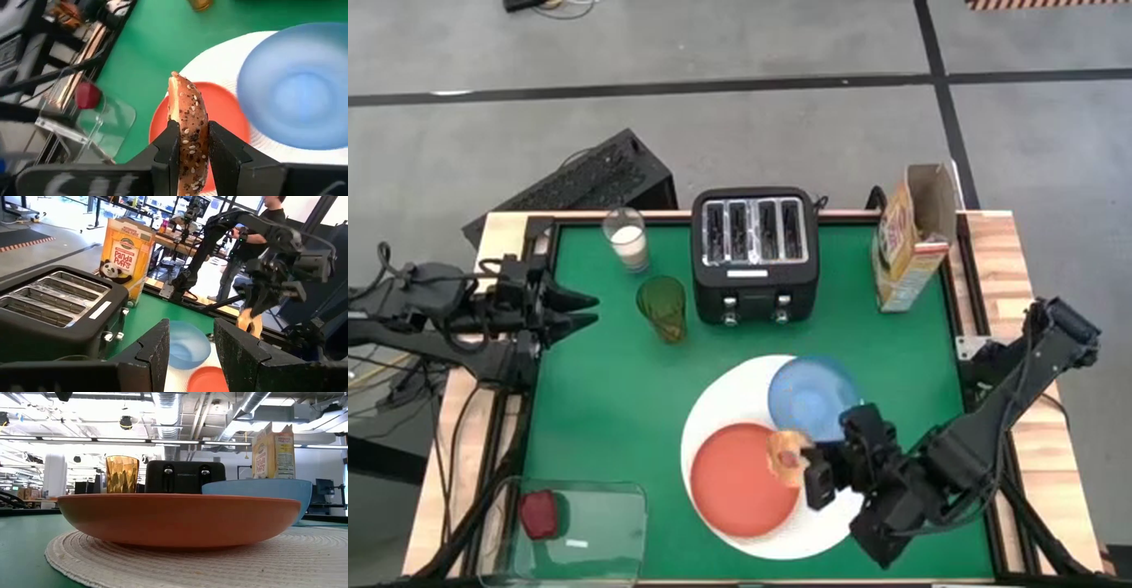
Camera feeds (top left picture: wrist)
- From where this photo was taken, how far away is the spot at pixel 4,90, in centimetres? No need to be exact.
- The camera is 44 cm from the spot at pixel 4,90.
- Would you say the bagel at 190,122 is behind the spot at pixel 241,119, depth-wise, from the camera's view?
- No.
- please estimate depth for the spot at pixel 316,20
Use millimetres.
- Roughly 312 mm.
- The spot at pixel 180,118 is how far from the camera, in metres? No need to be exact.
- 0.10 m.
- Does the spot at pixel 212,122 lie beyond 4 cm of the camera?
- Yes.
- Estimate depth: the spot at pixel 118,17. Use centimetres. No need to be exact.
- I'd estimate 59 cm.
